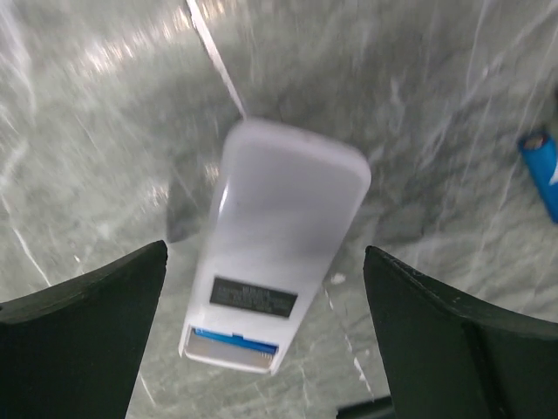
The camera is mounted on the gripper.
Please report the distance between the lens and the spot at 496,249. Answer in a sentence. I'd say 157 mm.
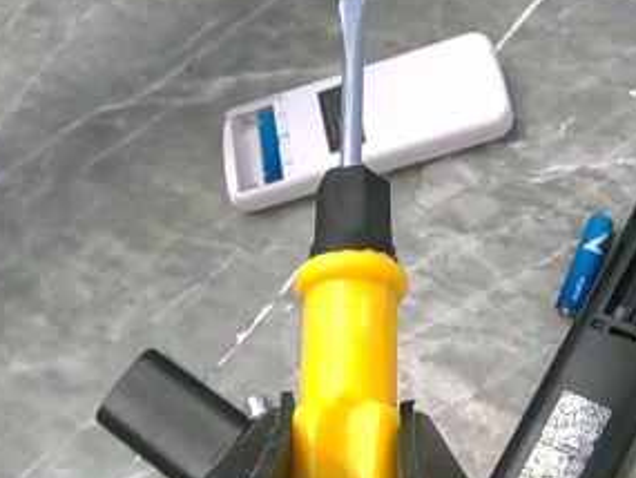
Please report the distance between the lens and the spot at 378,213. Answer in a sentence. I'd say 151 mm.
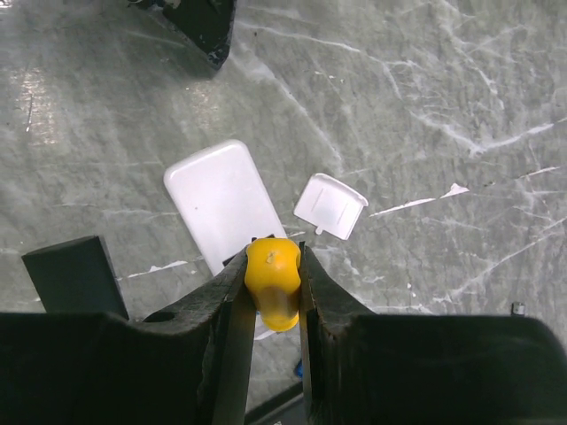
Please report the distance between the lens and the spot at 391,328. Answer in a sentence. I'd say 34 mm.
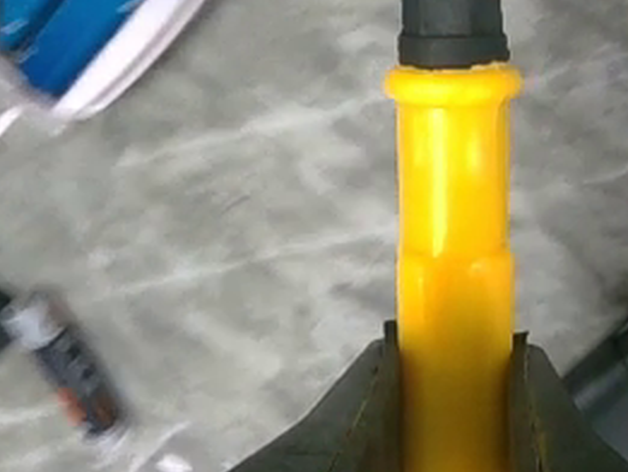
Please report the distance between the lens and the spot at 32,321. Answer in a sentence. I'd say 227 mm.
